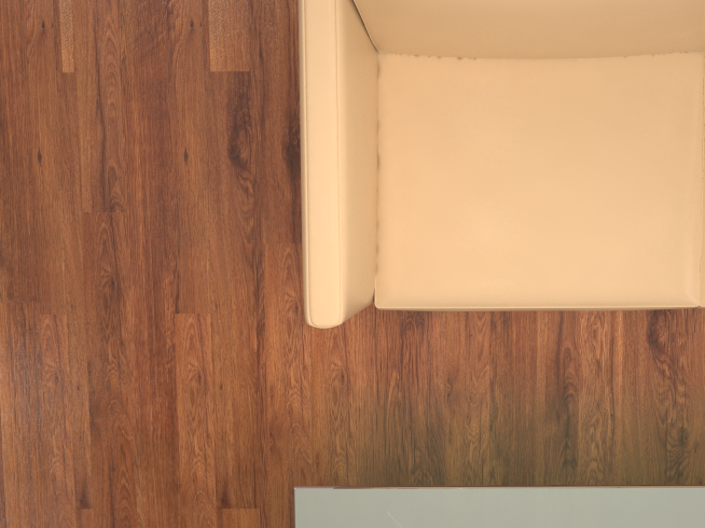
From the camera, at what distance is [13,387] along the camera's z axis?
2700mm

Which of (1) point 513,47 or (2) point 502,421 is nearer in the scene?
(1) point 513,47

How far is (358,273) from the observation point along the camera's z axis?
77.6 inches

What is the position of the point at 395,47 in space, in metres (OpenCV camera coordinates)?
(0.10, -0.48, 2.15)

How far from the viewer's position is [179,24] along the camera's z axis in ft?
8.62

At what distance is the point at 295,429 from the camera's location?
8.73ft

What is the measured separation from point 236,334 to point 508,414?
79 centimetres

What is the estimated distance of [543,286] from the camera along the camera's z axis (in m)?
2.18

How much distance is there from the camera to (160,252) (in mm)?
2659

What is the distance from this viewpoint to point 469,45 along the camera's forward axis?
2.06 m

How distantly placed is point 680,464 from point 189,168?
5.23 feet

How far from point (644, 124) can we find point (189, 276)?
50.0 inches

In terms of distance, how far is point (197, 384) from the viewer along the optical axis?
2671 mm

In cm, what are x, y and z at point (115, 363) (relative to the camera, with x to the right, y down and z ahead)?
(-66, 28, 268)

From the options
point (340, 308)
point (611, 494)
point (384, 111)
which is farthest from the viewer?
point (384, 111)

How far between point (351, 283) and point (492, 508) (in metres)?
0.62

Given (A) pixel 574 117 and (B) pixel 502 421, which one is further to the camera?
(B) pixel 502 421

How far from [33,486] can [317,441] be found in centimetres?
82

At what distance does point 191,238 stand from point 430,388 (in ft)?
2.56

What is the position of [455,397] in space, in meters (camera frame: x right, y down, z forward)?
(0.29, 0.37, 2.63)

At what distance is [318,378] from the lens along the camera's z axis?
265cm

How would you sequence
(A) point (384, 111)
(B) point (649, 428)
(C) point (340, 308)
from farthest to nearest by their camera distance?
(B) point (649, 428) → (A) point (384, 111) → (C) point (340, 308)
